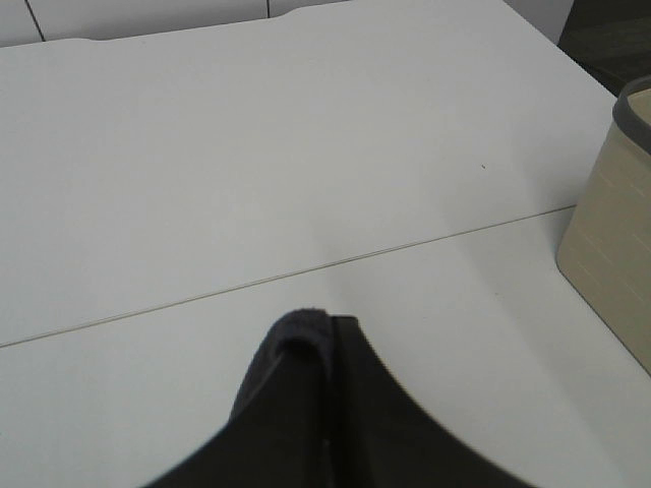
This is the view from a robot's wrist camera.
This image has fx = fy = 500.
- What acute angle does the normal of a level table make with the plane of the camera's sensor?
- 51 deg.
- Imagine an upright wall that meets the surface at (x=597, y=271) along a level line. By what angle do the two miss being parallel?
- 1 deg.
